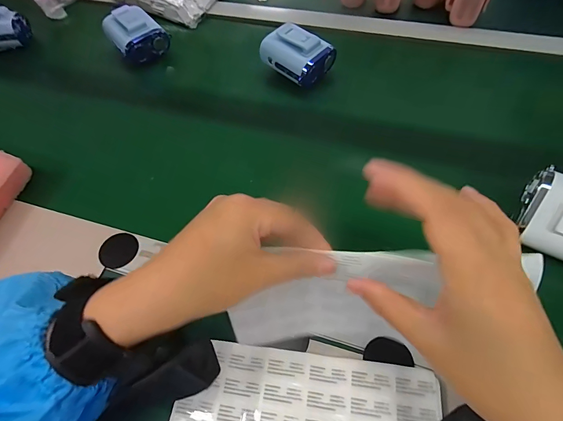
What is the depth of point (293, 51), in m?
0.413
